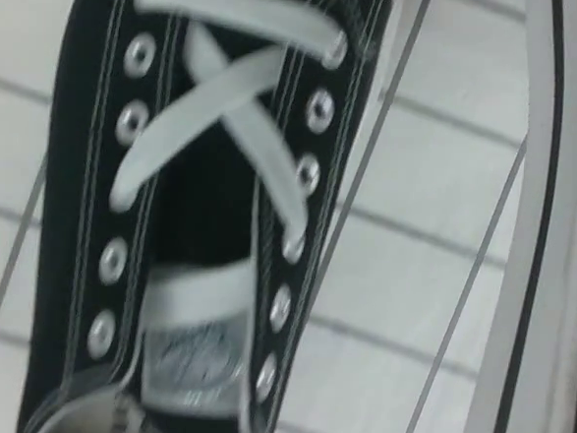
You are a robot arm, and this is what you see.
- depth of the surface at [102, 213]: 22.4 centimetres.
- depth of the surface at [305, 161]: 22.3 centimetres.
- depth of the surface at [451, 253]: 29.6 centimetres.
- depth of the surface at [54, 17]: 28.3 centimetres.
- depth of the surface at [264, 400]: 21.4 centimetres.
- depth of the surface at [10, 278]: 29.4 centimetres.
